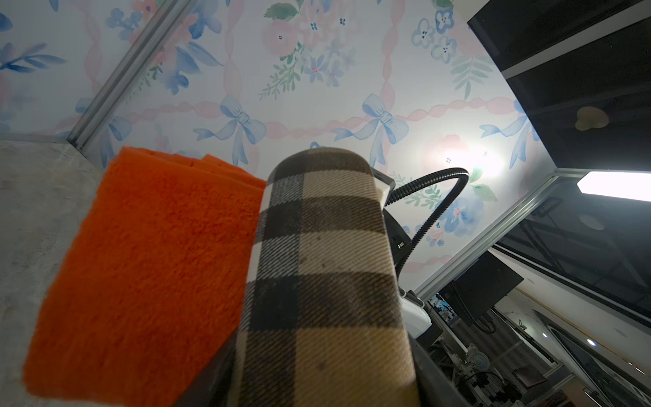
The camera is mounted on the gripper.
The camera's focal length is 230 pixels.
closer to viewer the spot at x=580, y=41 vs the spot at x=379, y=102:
The spot at x=379, y=102.
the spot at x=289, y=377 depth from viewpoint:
6.5 cm.
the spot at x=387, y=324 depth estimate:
7.1 cm.
